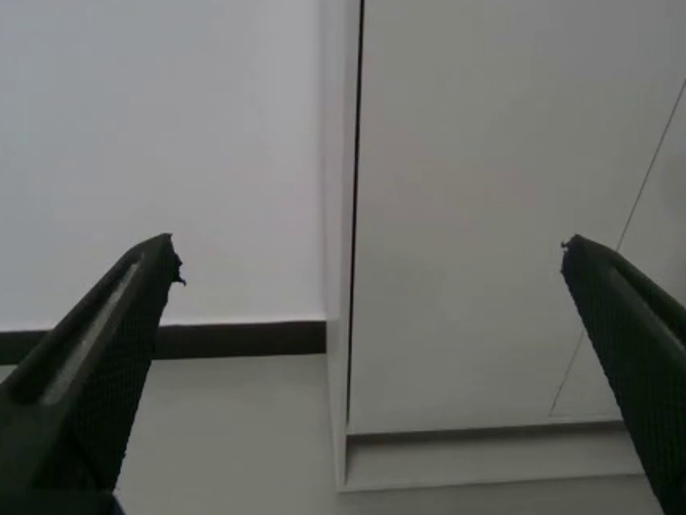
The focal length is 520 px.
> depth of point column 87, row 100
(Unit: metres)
0.674
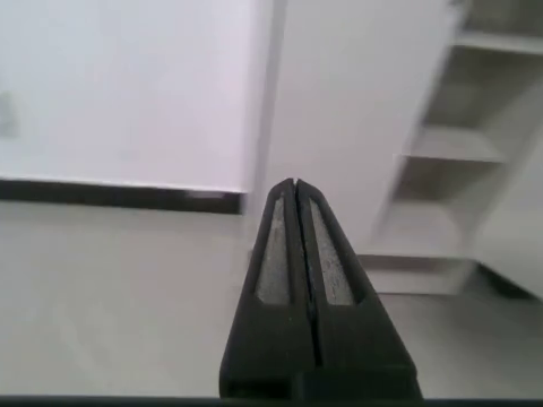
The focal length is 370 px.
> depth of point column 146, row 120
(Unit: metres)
0.904
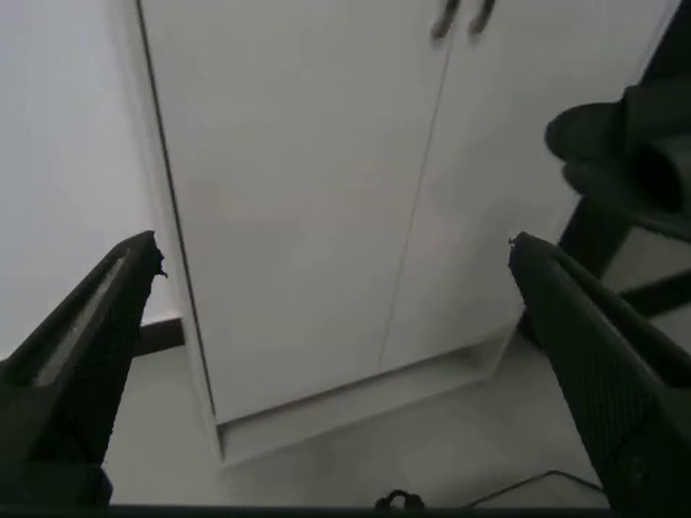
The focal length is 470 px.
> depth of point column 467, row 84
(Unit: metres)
0.498
